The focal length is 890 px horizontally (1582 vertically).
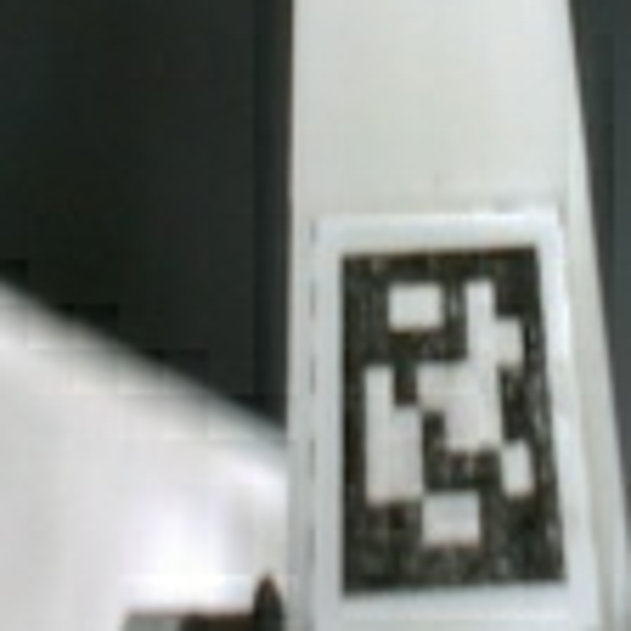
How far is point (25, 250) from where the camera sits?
8.41 inches

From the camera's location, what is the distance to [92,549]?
20.6 cm

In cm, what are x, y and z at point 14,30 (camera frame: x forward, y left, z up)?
(21.9, 7.2, 3.9)

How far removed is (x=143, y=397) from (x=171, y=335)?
1.0cm

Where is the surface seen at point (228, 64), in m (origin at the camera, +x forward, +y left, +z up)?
(0.220, 0.021, 0.035)

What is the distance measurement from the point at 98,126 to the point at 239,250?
0.038 m

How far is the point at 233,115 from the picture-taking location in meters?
0.218

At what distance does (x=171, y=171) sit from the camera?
0.710 feet

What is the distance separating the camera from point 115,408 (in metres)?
0.210

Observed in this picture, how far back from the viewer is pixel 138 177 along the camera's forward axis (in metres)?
0.216

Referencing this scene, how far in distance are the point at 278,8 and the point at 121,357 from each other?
0.061 meters

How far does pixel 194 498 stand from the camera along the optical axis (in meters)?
0.208

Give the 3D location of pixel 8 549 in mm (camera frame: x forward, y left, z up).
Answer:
(206, 67, -28)

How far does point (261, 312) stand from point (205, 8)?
0.149 ft

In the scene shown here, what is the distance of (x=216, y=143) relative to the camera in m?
0.217

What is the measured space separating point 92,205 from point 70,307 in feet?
0.047

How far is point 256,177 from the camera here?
216 mm
